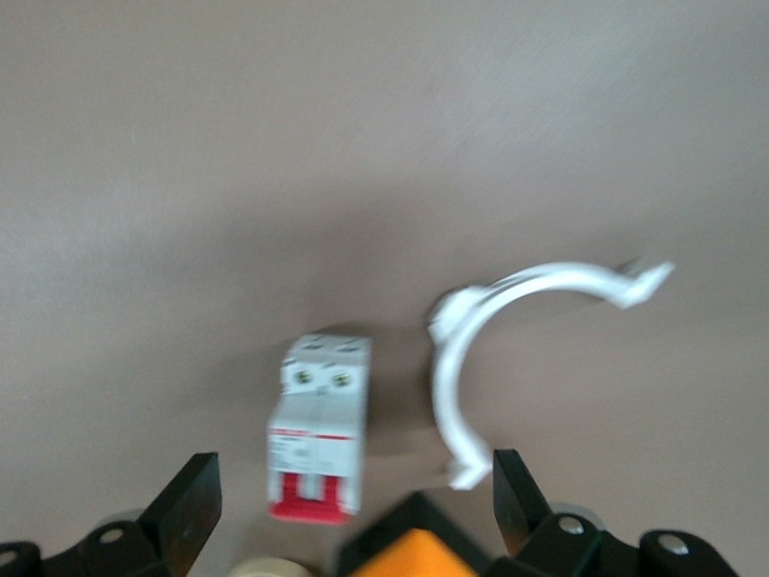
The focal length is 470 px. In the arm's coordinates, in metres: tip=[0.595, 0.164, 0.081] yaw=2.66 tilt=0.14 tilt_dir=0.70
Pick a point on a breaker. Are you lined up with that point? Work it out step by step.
Breaker: pixel (319, 444)
Where the gripper would land: (369, 389)
Gap right in the picture ≈ -0.020 m
Gap up in the picture ≈ -0.014 m
Picture right, in the arm's axes = (cos(yaw), sin(yaw)) = (cos(2.66), sin(2.66)) = (-0.886, 0.463)
Picture up, in the arm's axes = (-sin(yaw), cos(yaw)) = (-0.463, -0.886)
Move = gap right * picture right + gap up * picture up = -0.020 * (-0.886, 0.463) + (-0.014) * (-0.463, -0.886) = (0.024, 0.003) m
Target = tip + move = (0.595, 0.164) + (0.024, 0.003) = (0.619, 0.167) m
Length of the move = sqrt(0.024^2 + 0.003^2) = 0.024 m
Lined up (within 0.02 m)? 0.024 >= 0.02, so no
